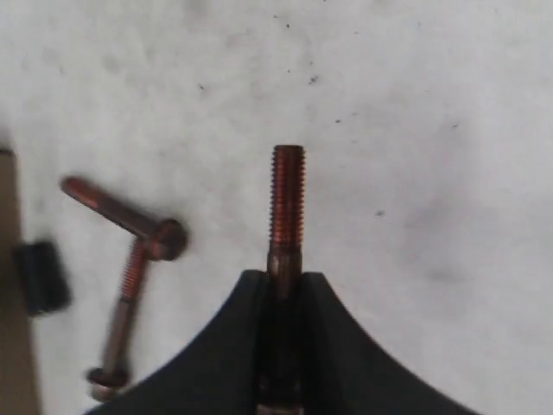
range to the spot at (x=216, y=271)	0.194 meters.
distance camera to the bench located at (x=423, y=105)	0.170 meters.
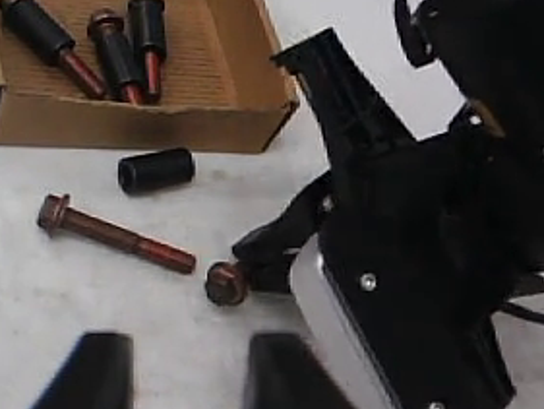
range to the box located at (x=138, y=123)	0.442 meters.
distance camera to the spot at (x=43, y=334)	0.385 meters.
